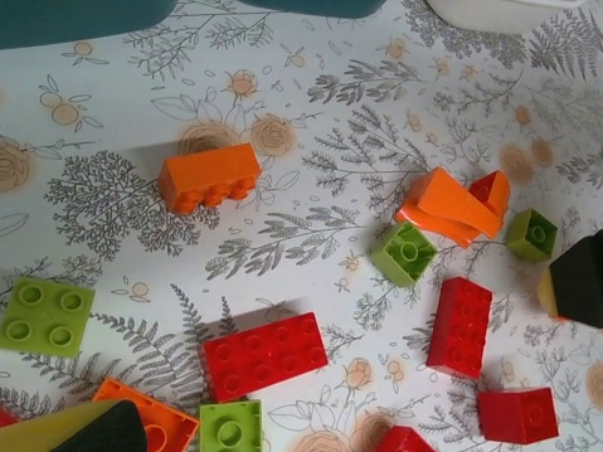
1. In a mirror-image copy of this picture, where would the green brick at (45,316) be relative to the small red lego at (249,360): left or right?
Right.
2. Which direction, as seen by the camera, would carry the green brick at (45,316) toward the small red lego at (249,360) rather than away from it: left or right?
Right.
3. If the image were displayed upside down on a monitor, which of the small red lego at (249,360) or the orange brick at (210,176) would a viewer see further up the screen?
The small red lego.
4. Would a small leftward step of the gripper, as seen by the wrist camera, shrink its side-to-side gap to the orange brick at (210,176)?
Yes.
